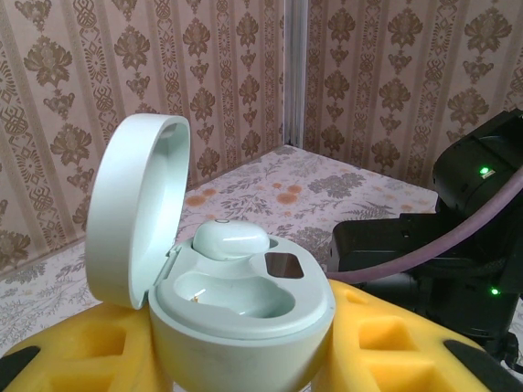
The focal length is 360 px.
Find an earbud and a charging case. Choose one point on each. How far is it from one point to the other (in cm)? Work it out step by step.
Earbud: at (223, 240), depth: about 9.1 cm
Charging case: at (241, 323), depth: about 6.1 cm
Difference across the image: about 0.9 cm
Depth difference = 9.1 - 6.1 = 3.0 cm
Distance = sqrt(difference across the image^2 + depth difference^2) = sqrt(0.9^2 + 3.0^2) = 3.1 cm
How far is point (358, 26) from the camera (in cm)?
76.0
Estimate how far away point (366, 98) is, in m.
0.81
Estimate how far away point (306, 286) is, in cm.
7.5
